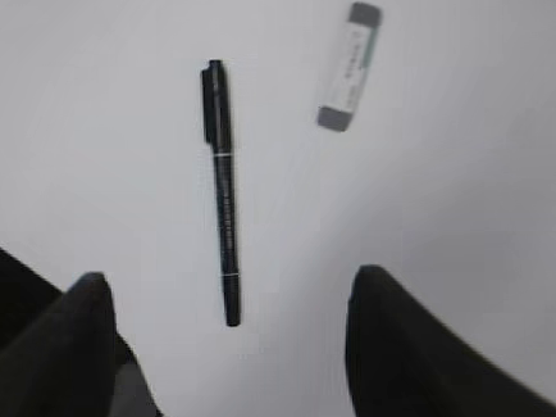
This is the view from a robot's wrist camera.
If the grey-and-white eraser were moved to the opposite side of the gripper, would it then be to the right of the gripper from the camera's view? Answer in JSON.
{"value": "no"}
Which answer, left or right, is the mistaken side of the gripper where the grey-and-white eraser sits in the camera view? Answer in JSON.
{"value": "left"}
